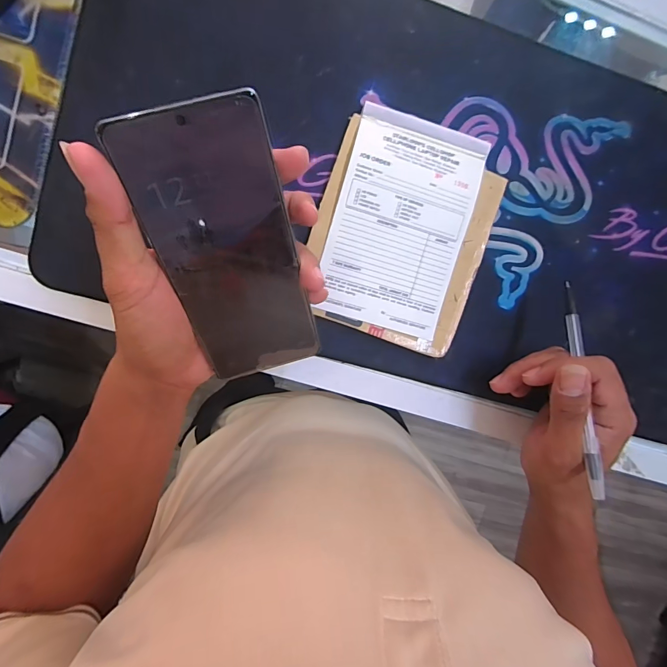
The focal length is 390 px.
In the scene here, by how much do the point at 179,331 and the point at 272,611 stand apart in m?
0.154

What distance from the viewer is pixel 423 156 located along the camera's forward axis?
0.307 m

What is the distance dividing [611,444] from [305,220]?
0.255m

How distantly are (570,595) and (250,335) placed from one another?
337 mm

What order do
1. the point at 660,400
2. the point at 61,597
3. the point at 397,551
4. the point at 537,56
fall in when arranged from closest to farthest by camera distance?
1. the point at 397,551
2. the point at 61,597
3. the point at 537,56
4. the point at 660,400

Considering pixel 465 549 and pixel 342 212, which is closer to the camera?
pixel 465 549

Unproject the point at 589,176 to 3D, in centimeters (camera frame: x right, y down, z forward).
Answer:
(22.1, -13.5, 33.6)

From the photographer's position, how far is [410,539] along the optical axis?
241mm

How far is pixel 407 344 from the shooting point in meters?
0.322

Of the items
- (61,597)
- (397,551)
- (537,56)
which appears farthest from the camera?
(537,56)

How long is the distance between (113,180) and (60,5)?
0.711 ft

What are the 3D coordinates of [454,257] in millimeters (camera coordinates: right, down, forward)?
(99, -62, 318)

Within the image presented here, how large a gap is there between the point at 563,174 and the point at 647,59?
318mm

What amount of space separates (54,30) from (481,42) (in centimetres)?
32.3

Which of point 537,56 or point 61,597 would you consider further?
point 537,56

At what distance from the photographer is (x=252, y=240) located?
22.3 cm

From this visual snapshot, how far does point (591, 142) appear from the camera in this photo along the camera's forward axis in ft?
1.088

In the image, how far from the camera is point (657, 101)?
1.099 feet

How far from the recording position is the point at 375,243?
0.311 meters

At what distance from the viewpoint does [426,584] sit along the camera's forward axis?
21.1 centimetres

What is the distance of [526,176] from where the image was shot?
1.082ft

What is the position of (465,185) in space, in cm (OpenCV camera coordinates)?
(10.5, -11.8, 31.0)

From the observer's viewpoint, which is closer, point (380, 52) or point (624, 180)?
point (380, 52)
